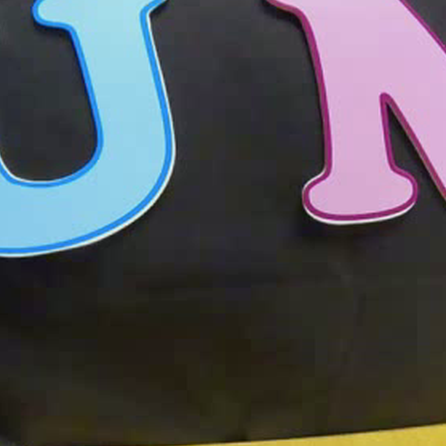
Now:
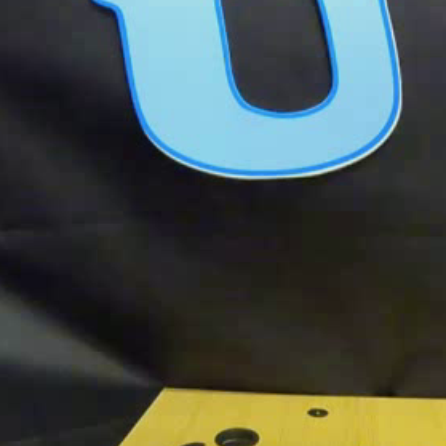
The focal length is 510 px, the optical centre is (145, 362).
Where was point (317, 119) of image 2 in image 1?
[86, 181]
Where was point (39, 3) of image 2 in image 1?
out of view
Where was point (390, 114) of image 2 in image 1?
[164, 162]
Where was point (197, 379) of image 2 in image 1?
[51, 439]
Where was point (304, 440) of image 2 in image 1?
out of view
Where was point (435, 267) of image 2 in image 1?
[248, 315]
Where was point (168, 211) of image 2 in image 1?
out of view
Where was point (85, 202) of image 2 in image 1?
out of view
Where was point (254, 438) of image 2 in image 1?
out of view
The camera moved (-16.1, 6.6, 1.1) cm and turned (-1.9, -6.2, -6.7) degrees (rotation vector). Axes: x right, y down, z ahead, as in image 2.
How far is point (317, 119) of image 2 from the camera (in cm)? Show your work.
Same point in image 1: (86, 181)
Lens distortion: too large to triangulate
Estimated depth ≈ 45.7 cm
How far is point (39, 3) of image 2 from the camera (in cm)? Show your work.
Same point in image 1: out of view, so can't triangulate
Estimated depth ≈ 45.3 cm
